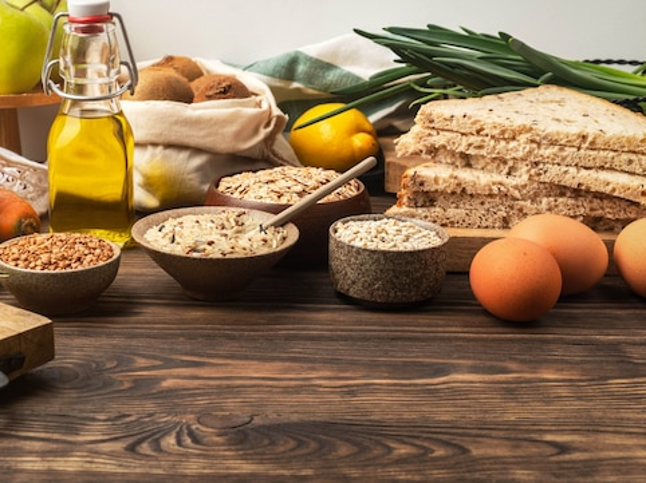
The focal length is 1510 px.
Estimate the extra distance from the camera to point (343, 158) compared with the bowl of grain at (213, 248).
24.2 cm

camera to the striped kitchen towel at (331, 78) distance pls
132.6 cm

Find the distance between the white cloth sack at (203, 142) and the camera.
118.9 cm

